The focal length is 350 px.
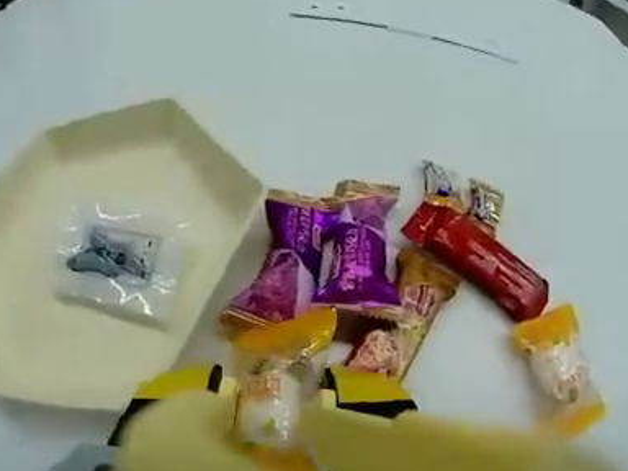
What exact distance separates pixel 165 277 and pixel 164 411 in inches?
4.31

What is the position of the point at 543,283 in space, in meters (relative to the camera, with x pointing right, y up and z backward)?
(0.131, -0.029, -0.164)

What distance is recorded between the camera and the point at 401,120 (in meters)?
0.249

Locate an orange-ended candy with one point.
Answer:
(272, 408)

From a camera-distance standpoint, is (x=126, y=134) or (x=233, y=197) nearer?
(x=233, y=197)

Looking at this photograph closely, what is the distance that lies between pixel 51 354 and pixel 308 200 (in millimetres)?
167

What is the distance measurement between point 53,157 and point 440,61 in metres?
0.369

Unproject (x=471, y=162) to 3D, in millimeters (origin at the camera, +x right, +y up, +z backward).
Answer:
(114, 50, -226)

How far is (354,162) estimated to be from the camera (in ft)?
0.729

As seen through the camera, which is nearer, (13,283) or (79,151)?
(13,283)

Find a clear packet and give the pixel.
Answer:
(115, 257)

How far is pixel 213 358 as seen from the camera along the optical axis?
15.1 centimetres

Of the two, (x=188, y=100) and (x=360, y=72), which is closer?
(x=188, y=100)

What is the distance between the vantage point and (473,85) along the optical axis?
284mm

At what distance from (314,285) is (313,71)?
213mm

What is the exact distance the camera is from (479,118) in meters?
0.255

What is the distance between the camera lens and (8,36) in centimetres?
48.9

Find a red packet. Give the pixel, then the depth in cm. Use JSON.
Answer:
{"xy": [476, 259], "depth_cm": 16.8}

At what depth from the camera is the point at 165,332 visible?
0.497 ft

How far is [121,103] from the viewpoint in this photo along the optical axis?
0.873 feet

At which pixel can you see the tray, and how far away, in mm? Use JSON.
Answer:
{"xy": [17, 350], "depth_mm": 135}
